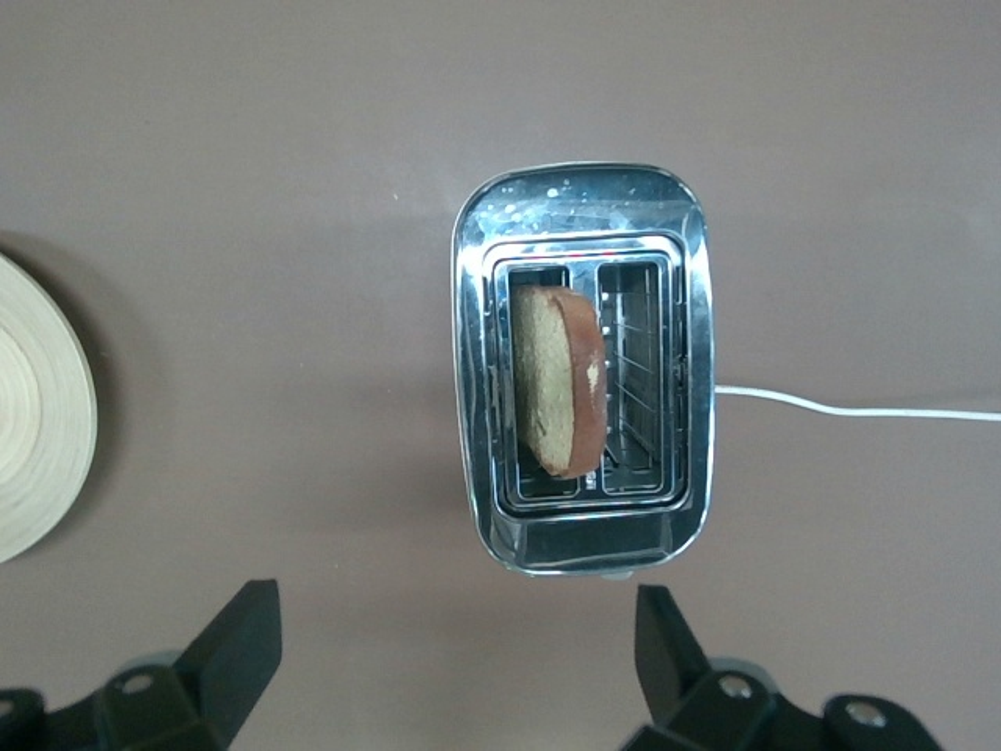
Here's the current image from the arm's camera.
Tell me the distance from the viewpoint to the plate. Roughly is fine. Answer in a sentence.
The camera is separated from the plate by 52 centimeters.
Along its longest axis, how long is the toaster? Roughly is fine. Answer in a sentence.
The length of the toaster is about 25 centimeters.
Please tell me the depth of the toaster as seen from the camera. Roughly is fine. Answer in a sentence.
The z-distance from the camera to the toaster is 34 centimeters.
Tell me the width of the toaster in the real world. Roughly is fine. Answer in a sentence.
To fit around the toaster, the fingers should spread 16 centimeters.
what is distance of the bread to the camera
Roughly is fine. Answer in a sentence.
In camera coordinates, the bread has a depth of 33 centimeters.
